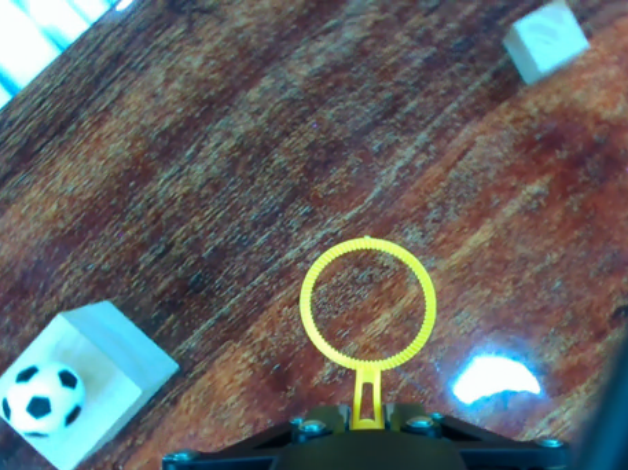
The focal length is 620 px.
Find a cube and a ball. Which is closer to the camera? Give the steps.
Cube: at (92, 341), depth ≈ 31.8 cm
Ball: at (43, 403), depth ≈ 28.5 cm
Depths: 28.5 < 31.8
Answer: ball
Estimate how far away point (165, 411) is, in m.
0.38
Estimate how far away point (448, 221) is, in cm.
37.4
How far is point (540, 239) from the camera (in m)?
0.38
